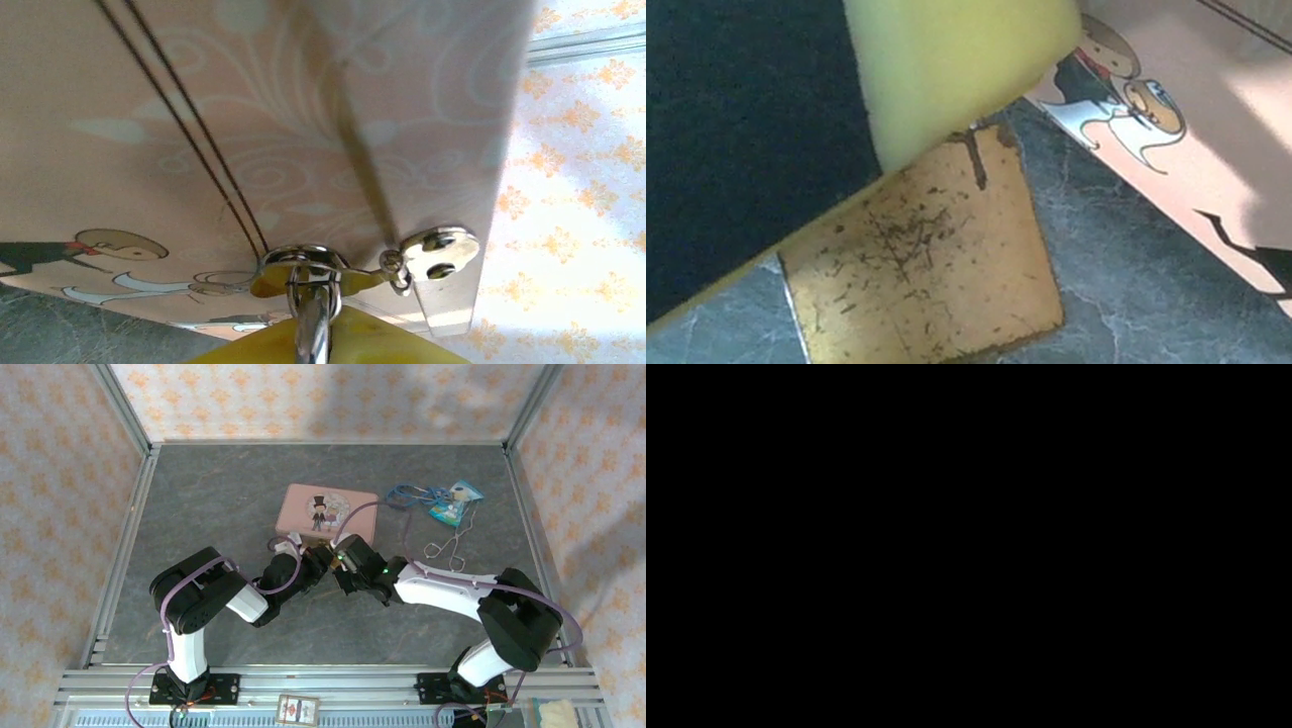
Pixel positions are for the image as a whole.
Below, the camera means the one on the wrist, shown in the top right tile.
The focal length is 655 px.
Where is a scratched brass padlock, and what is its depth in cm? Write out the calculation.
Position in the image: (920, 279)
Opposite edges: (792, 309), (1039, 226)
Size in the image = sqrt((1039 - 792)^2 + (309 - 226)^2) = 261 px
True size: about 2.9 cm
Depth = focal length * true size / size in the image = 655 * 2.9 / 261 = 7.3 cm
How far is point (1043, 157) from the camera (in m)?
0.157
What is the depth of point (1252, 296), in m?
0.150
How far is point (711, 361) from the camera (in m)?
0.150
